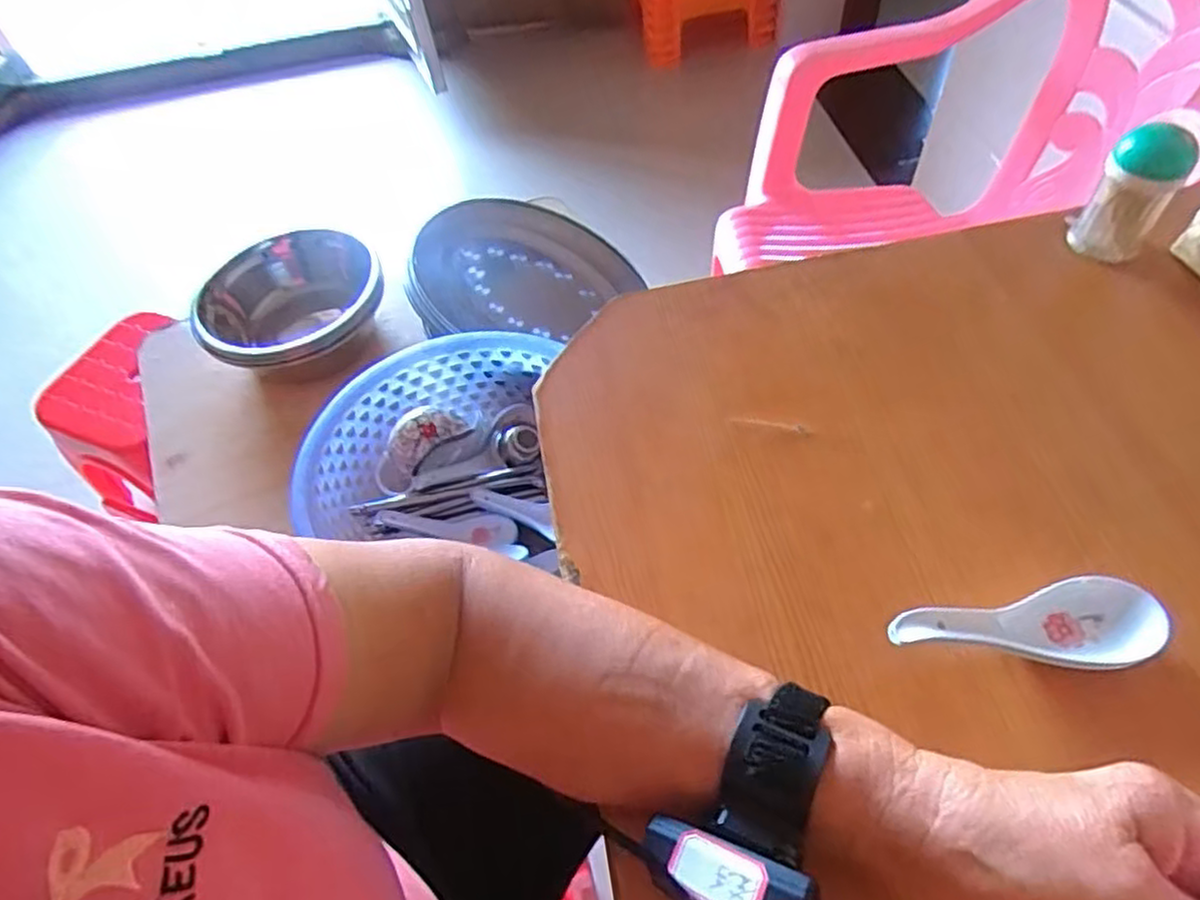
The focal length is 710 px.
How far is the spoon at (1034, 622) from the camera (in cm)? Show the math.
Edges: (886, 627), (1173, 627)
Physical size parallel to the image plane ≈ 13.9 cm
Apparent size = 1173 - 886 = 287 px
Distance from the camera = focal length · physical size / apparent size = 710 · 13.9 / 287 = 34.4 cm
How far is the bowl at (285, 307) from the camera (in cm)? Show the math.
Edges: (195, 338), (379, 263)
Physical size parallel to the image plane ≈ 23.1 cm
Apparent size = √((379 - 195)² + (338 - 263)²) = 199 px
Distance from the camera = focal length · physical size / apparent size = 710 · 23.1 / 199 = 82.4 cm
